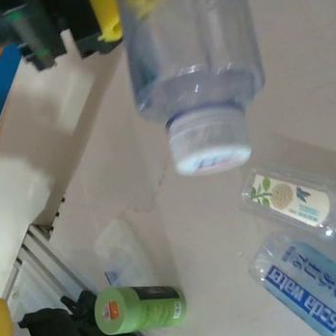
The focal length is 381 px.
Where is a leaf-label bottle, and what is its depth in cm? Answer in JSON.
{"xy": [292, 197], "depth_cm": 35.3}
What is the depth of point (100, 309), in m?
0.418
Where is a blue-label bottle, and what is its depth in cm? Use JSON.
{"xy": [311, 284], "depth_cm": 33.1}
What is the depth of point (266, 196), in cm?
36.9
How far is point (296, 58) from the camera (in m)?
0.445
